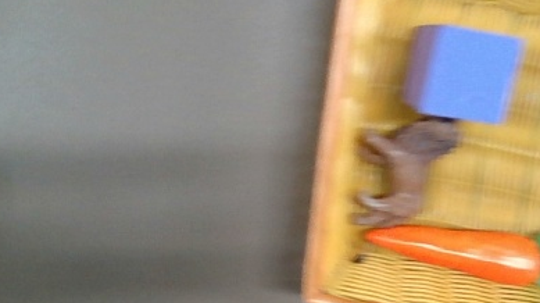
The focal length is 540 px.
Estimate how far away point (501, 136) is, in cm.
44.6
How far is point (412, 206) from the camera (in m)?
0.431
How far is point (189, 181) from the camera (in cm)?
44.8
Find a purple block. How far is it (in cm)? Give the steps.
Location: (462, 70)
Edges: (410, 65), (512, 83)
Span in the image = sqrt((512 - 410)^2 + (83 - 65)^2) = 104 px
True span ≈ 7.5 cm
Depth = focal length * true span / span in the image = 540 * 7.5 / 104 = 38.9 cm
